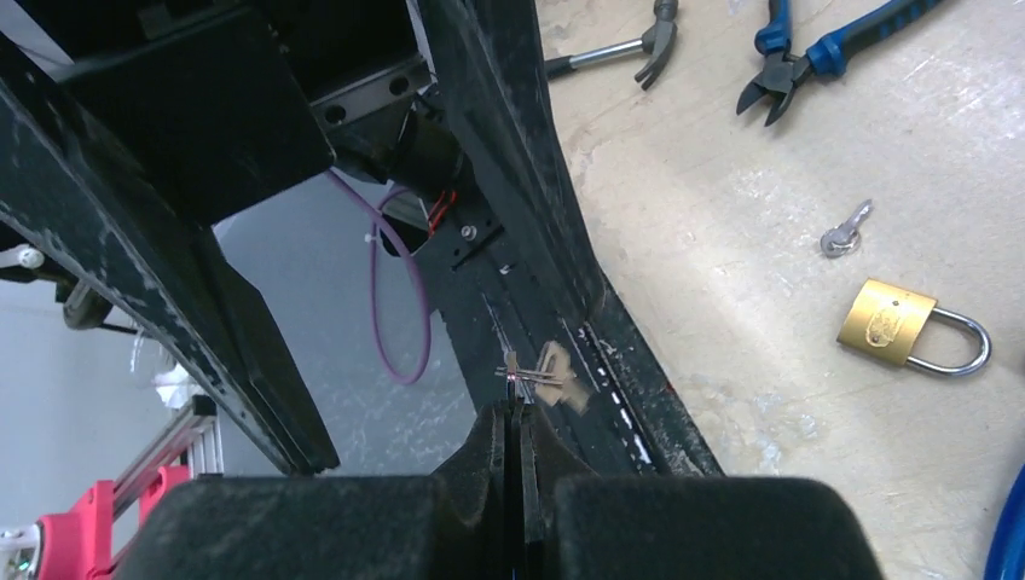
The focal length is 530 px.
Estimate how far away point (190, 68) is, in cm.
10.9
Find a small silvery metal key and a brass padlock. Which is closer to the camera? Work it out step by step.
Small silvery metal key: at (841, 238), depth ≈ 28.2 cm
Brass padlock: at (891, 311), depth ≈ 25.6 cm
Depths: 25.6 < 28.2
Closer: brass padlock
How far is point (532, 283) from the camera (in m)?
0.410
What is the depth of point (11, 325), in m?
1.851
